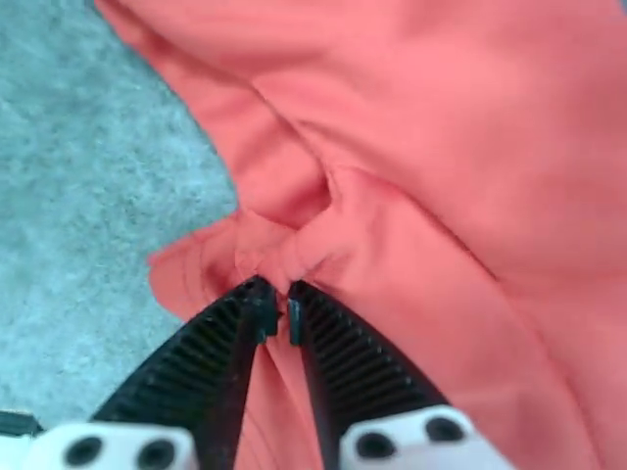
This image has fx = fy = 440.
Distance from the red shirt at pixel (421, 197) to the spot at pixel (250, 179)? Approximately 4.8 cm
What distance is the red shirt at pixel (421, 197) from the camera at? Approximately 12.5 cm
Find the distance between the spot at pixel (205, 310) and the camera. Approximately 11.0 cm
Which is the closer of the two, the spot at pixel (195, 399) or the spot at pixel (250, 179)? The spot at pixel (195, 399)
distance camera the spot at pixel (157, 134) Approximately 11.8 cm
